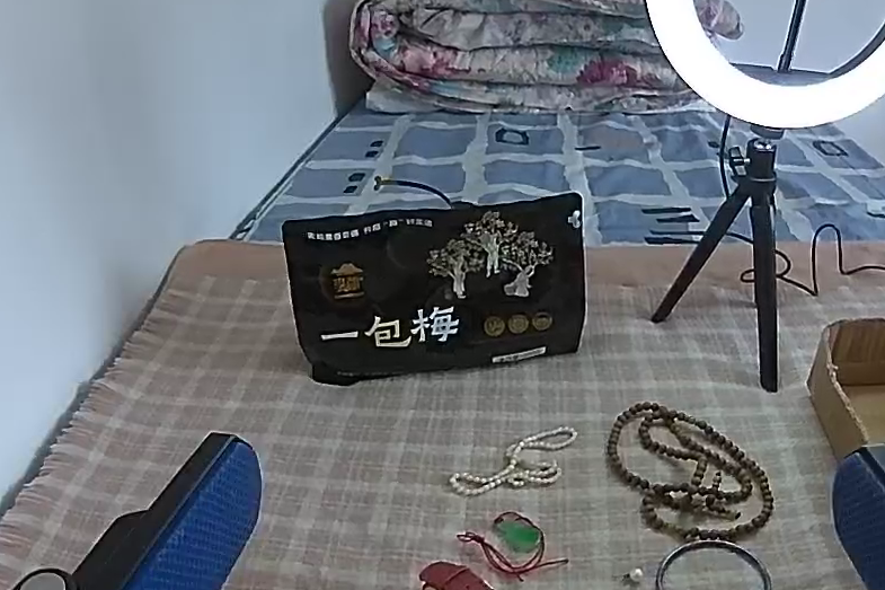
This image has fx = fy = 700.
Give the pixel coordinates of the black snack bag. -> <439, 300>
